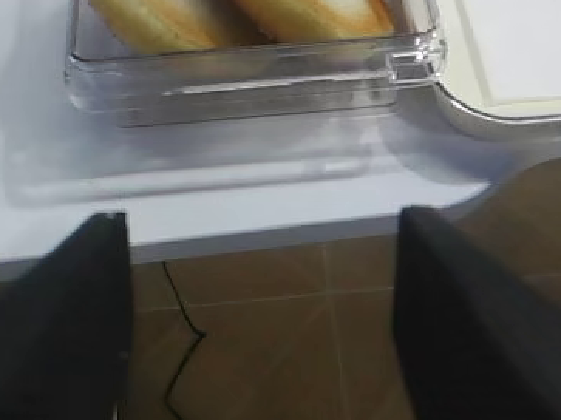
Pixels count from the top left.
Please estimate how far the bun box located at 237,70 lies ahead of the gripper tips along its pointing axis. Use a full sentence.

The along-axis distance from the fingertips to the bun box located at 237,70 works out to 0.147 m.

